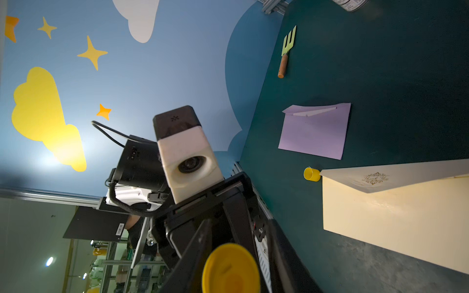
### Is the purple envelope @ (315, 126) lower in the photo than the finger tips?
No

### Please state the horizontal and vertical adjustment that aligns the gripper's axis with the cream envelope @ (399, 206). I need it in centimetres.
22cm right, then 10cm down

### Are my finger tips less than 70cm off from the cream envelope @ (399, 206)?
Yes

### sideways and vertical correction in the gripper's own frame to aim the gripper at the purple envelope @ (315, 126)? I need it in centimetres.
19cm right, then 7cm down

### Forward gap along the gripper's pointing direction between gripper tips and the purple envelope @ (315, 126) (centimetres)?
31cm

